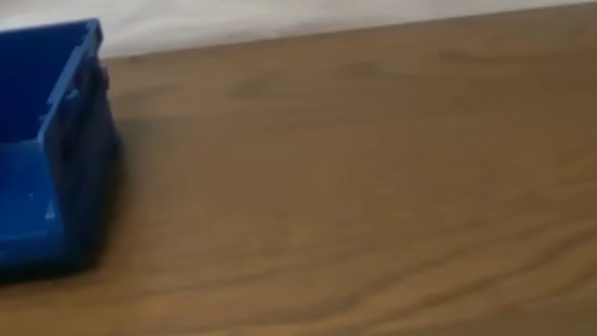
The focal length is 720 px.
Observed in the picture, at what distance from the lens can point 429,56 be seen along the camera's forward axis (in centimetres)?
56.2

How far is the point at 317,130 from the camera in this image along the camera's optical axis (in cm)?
48.6

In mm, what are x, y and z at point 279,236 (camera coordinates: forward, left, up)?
(396, 9, -36)

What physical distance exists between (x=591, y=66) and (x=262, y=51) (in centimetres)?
26.4

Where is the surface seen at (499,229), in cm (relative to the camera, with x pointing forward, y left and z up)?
(37.9, -10.8, -3.3)

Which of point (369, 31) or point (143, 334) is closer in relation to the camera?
point (143, 334)

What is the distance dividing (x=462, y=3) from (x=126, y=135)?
30.3cm

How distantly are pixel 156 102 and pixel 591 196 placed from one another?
31.7cm

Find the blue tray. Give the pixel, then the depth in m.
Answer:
[84, 139], 0.414 m

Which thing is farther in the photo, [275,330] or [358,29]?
[358,29]

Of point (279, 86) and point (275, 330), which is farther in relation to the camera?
point (279, 86)

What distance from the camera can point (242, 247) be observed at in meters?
0.393

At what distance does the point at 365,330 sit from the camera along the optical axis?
0.332 m

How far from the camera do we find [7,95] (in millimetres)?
488

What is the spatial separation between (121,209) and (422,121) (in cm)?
19.9

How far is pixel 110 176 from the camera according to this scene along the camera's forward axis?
461mm

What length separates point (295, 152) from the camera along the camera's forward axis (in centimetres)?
46.5

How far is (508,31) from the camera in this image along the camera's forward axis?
586 millimetres
